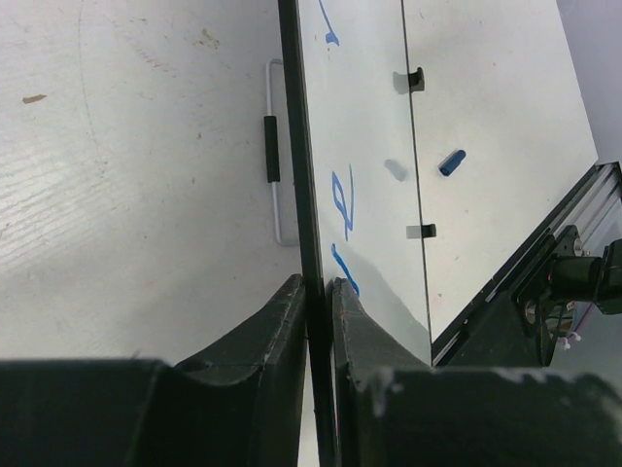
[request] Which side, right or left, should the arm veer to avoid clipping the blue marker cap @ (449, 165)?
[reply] left
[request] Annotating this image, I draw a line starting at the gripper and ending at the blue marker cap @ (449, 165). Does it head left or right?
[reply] right
